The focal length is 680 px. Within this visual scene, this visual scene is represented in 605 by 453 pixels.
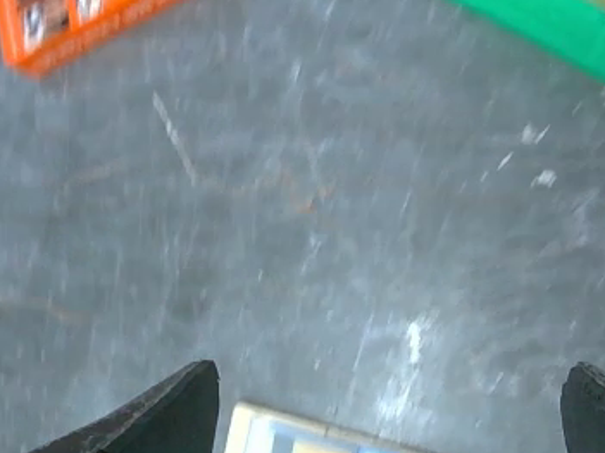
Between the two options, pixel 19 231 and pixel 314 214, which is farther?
pixel 19 231

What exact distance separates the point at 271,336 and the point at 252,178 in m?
0.09

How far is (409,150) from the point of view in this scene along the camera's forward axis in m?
0.36

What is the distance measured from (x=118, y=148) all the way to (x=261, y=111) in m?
0.11

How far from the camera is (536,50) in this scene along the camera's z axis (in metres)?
0.34

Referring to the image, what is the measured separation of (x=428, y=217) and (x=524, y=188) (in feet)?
0.17

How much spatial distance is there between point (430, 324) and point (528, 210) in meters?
0.08

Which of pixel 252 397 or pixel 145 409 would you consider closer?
pixel 145 409

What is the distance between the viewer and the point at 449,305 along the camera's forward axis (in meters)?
0.34

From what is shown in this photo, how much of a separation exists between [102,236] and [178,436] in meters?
0.35

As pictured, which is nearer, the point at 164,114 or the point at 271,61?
the point at 271,61

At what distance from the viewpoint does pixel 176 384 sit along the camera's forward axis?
0.13 metres

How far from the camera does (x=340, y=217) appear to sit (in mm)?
377

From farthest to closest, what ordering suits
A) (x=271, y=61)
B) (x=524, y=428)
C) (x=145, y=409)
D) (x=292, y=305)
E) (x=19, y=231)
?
(x=19, y=231) > (x=271, y=61) > (x=292, y=305) > (x=524, y=428) > (x=145, y=409)

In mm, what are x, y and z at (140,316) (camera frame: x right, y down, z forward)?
(-98, 56, 428)

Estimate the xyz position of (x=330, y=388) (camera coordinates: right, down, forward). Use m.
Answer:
(0.015, 0.088, 0.360)

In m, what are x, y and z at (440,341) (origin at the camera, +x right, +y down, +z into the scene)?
(0.071, 0.059, 0.337)

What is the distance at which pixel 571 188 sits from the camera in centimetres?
32.1

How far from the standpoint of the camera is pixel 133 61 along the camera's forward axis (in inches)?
18.45

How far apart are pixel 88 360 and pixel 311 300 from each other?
16.0cm

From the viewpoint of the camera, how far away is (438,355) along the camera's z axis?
1.102 ft

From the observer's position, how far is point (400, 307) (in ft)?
1.15

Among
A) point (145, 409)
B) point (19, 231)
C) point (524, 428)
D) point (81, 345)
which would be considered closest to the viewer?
point (145, 409)
